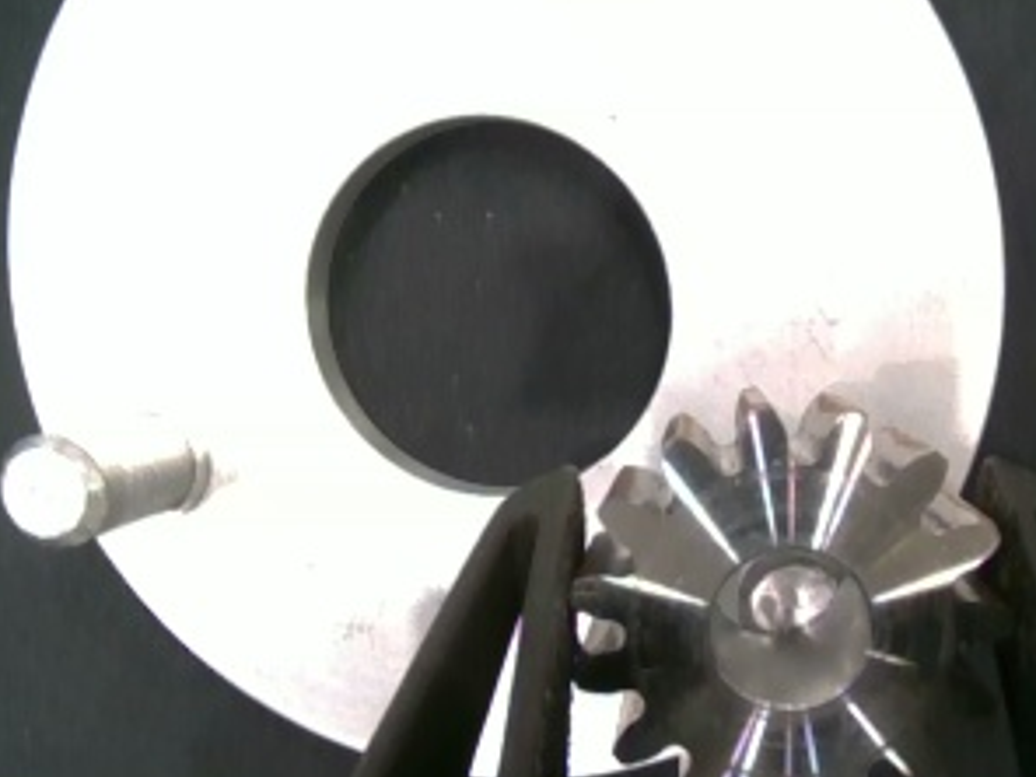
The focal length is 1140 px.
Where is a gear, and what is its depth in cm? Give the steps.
Pixel: (789, 551)
Endpoints: (594, 557), (962, 660)
Span in pixels = √((962 − 594)² + (660 − 557)²) = 382 px
True span ≈ 3.7 cm
Depth = focal length × true span / span in pixels = 1140 × 3.7 / 382 = 11.0 cm
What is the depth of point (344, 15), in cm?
14.6
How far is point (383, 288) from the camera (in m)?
0.160
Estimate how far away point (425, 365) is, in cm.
16.2
